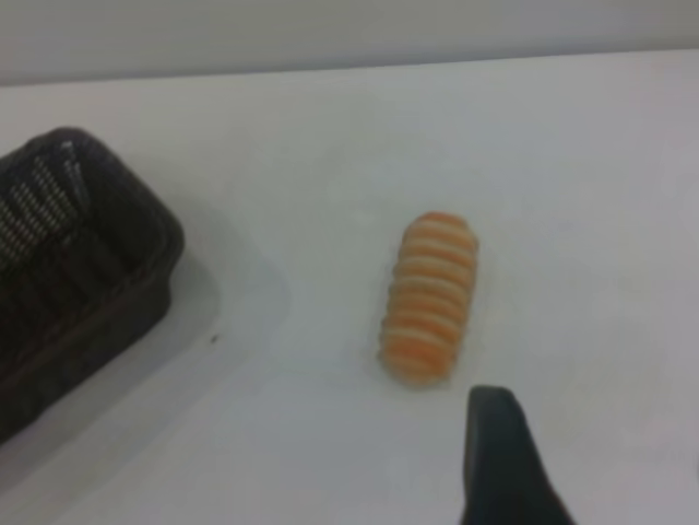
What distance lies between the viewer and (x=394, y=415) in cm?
48.1

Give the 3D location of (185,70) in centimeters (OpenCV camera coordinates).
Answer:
(-17.9, -22.2, 75.1)

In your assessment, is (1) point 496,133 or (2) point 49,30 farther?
(2) point 49,30

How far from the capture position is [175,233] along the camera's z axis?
1.614 ft

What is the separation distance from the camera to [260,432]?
0.488 m

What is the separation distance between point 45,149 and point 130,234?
10.2 centimetres

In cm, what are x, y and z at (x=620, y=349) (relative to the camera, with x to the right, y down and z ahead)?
(20.1, 5.9, 48.7)

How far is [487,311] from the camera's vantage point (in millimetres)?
520

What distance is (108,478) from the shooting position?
483 mm

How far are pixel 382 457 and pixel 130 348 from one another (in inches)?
8.93

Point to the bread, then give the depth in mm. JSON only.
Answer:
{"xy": [428, 296], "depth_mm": 482}

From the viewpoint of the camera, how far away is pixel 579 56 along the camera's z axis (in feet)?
2.211

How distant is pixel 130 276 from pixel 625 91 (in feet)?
1.579

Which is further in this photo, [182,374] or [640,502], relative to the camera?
[182,374]

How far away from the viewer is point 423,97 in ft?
2.200

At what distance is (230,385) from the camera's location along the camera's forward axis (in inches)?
20.20

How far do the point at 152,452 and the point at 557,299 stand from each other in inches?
12.86

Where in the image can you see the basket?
(120, 272)

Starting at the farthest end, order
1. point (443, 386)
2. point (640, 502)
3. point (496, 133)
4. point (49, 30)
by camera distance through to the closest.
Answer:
point (49, 30) → point (496, 133) → point (443, 386) → point (640, 502)
